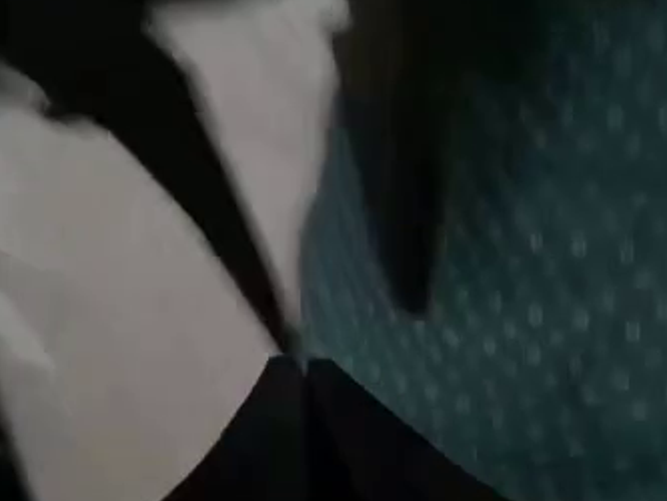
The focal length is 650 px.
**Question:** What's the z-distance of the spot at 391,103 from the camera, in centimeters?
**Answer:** Close to 14.2 centimeters.

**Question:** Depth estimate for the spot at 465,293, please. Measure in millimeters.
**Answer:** 230 millimeters from the camera.

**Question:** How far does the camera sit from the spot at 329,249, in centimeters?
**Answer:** About 26.1 centimeters.

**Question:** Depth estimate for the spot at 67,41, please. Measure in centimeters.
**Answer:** It's roughly 11.4 centimeters from the lens.

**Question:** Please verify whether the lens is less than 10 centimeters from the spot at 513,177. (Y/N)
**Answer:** N.

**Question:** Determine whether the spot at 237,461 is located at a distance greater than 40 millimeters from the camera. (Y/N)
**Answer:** Y.

